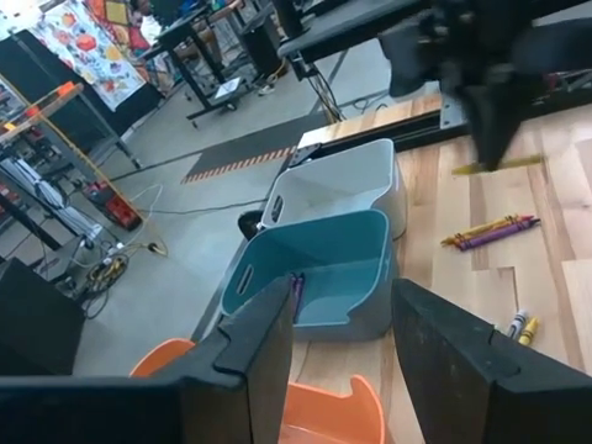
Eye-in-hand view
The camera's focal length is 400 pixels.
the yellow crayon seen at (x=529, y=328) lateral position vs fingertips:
0.193 m right
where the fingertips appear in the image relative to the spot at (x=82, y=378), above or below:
above
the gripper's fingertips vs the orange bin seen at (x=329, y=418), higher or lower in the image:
higher
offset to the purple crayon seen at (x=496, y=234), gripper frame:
0.206 m right; 0.110 m down; 0.330 m forward
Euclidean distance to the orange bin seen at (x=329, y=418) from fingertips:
0.292 m
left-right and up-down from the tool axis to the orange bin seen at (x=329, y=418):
0.010 m right; 0.230 m down
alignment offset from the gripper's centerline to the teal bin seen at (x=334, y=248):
0.025 m right; 0.154 m down
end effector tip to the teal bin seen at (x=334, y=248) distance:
0.421 m
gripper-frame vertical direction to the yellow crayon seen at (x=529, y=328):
down
